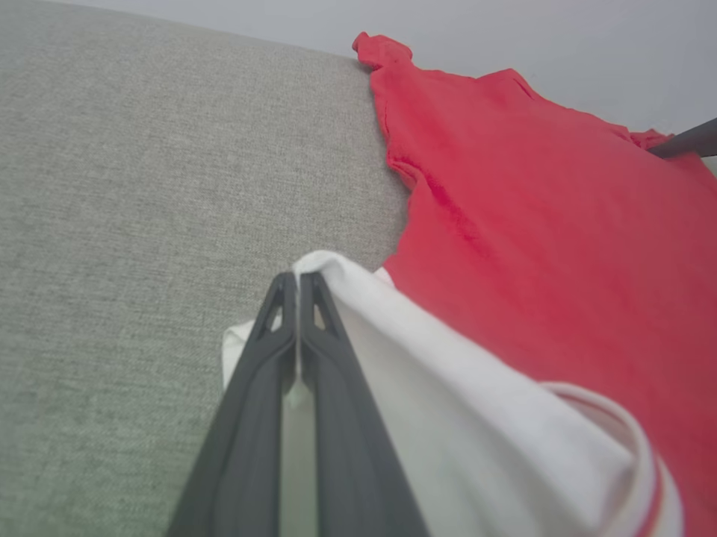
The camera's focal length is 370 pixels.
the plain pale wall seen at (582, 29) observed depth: 49.7 cm
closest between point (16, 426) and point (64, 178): Point (16, 426)
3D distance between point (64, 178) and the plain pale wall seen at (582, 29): 62.3 cm
